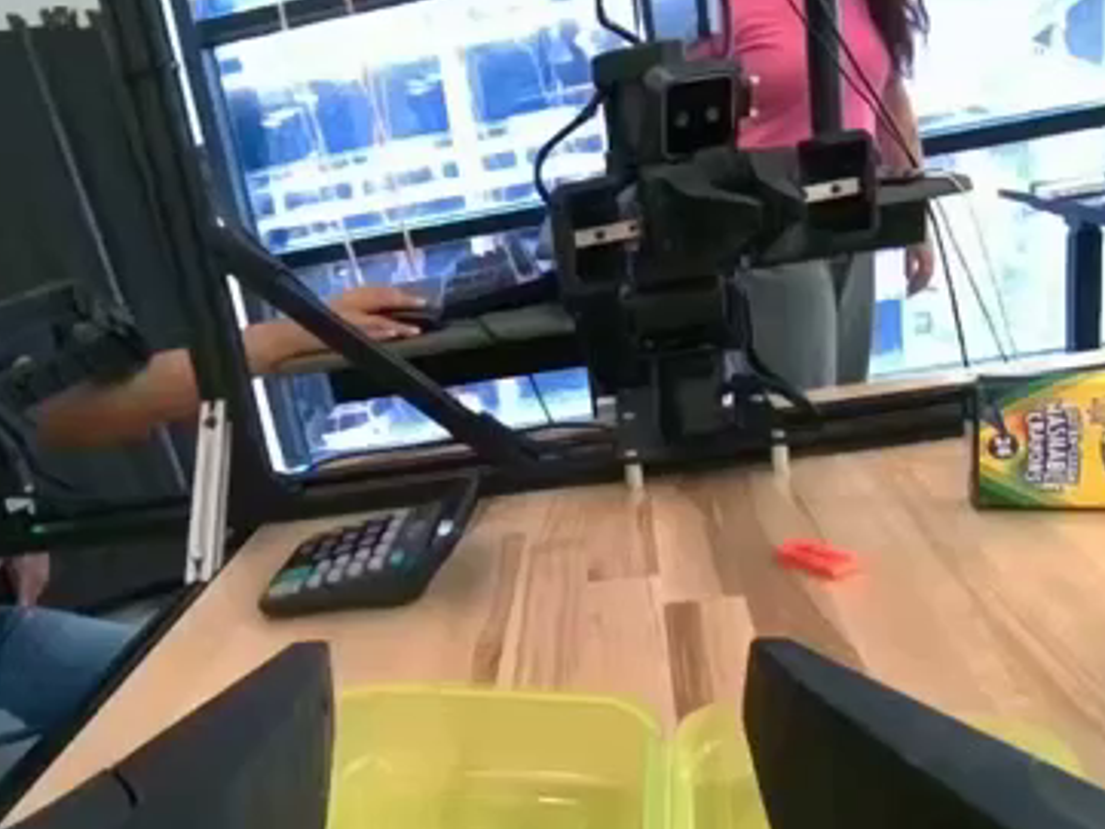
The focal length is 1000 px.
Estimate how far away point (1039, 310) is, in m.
3.038
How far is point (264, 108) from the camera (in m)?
3.366
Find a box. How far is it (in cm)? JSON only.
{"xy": [1091, 442], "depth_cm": 56.2}
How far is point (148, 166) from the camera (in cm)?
73.2
